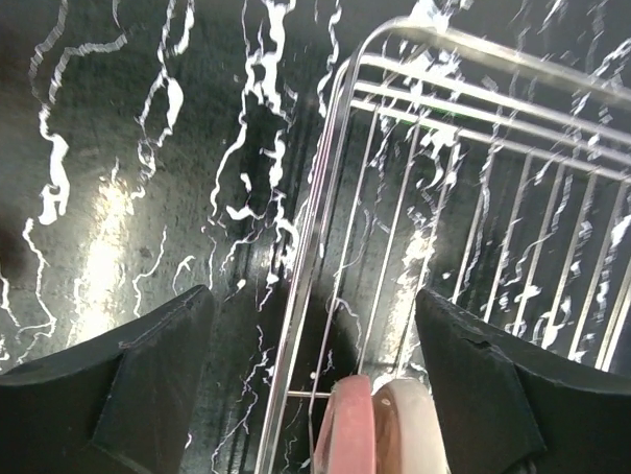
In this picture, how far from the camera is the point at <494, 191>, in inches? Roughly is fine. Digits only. 12
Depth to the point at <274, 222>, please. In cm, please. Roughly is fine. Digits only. 27
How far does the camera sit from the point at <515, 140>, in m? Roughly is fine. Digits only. 0.30
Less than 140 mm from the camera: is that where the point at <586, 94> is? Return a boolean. False
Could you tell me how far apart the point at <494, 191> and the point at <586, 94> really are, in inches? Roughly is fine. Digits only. 4
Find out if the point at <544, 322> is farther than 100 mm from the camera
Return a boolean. True
